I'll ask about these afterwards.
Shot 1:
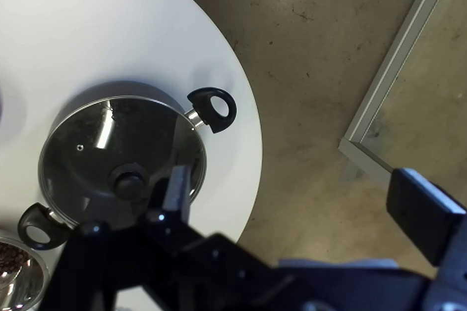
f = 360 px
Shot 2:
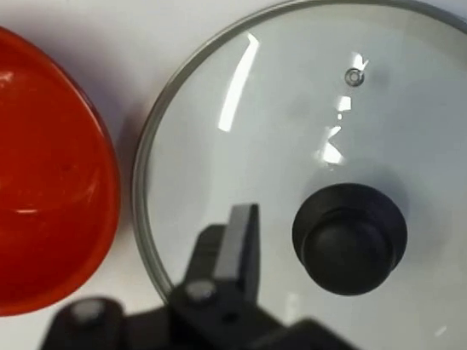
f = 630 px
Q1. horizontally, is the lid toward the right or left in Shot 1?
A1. left

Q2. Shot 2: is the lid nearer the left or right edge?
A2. right

